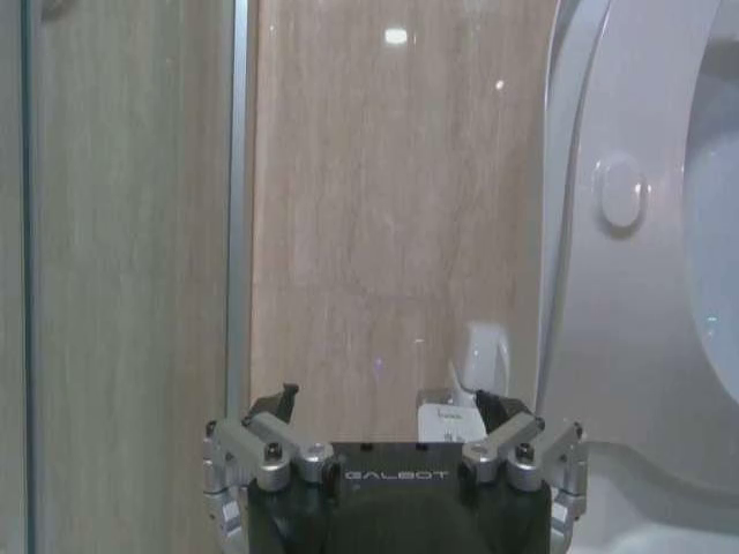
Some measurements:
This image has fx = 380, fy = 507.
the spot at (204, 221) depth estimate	25.5 inches
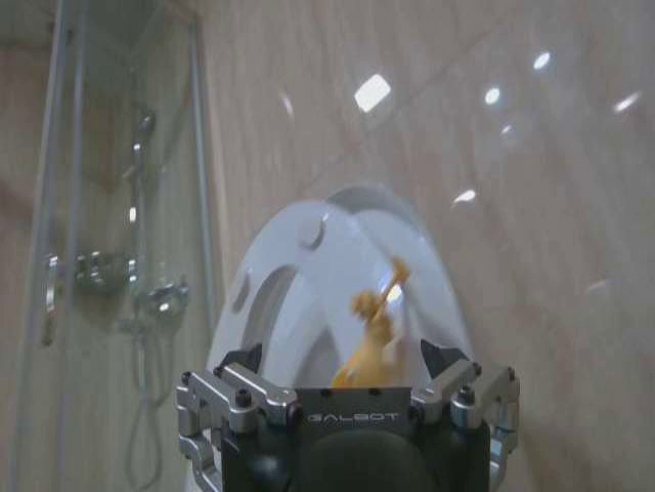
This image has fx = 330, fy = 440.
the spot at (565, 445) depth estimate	17.7 inches
